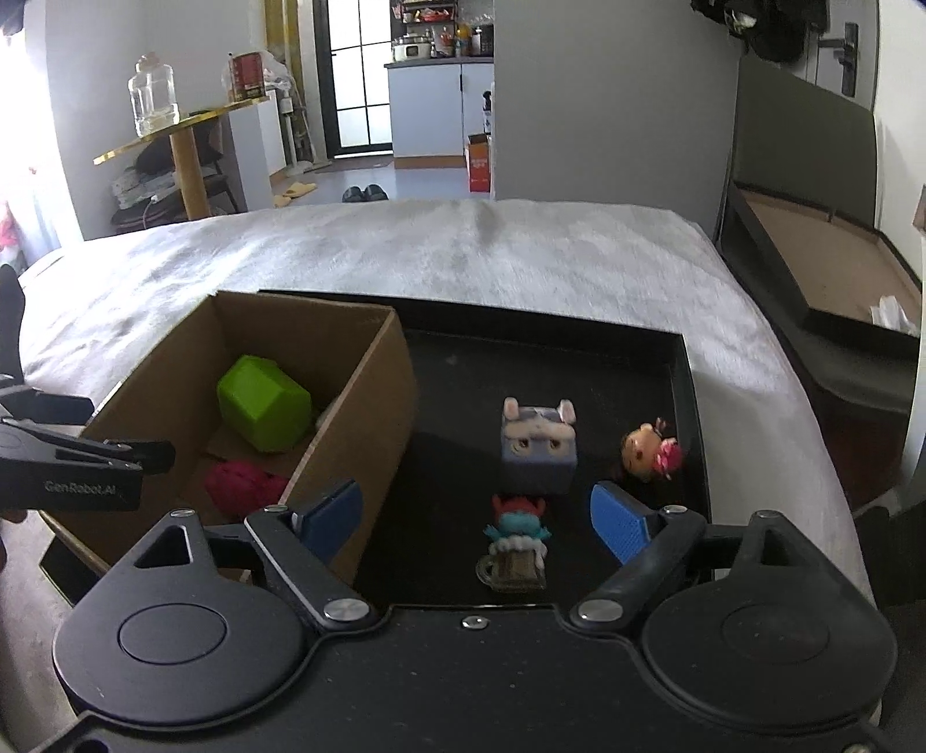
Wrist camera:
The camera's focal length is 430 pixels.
1. What's the camera's distance to the cardboard box @ (x=345, y=351)? [centimetres] Roughly is fine. Just the number.
25
2. The black tray @ (x=474, y=357) or the green toy @ (x=261, y=404): which one is farther away from the camera?
black tray
3. Quick check: width of the grey block-shaped animal toy @ (x=538, y=438)? [centimetres] Roughly is fine. Just the number.
4
4. Depth estimate for the small doll @ (x=647, y=453), please. [centimetres] Roughly is fine. Just the number.
23
